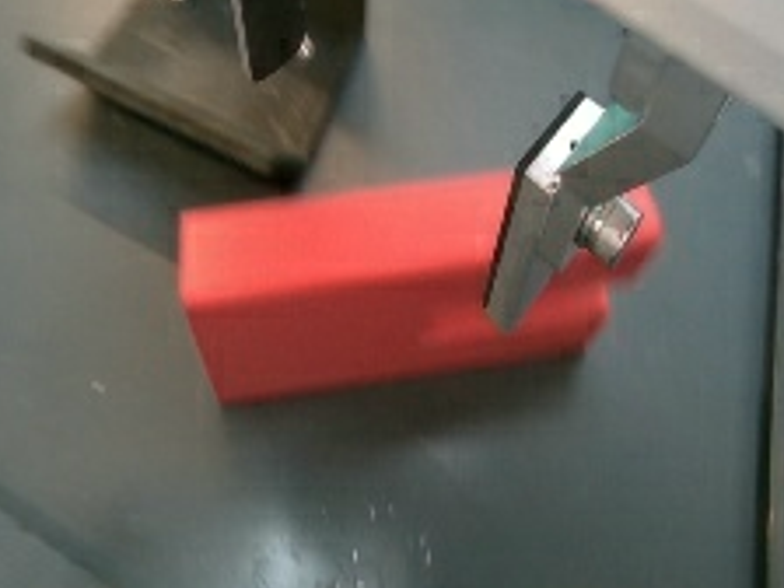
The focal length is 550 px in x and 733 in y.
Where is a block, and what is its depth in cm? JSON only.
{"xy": [376, 285], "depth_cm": 16.7}
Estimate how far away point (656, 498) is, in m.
0.202
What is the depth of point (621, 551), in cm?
19.5
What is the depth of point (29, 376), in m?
0.213
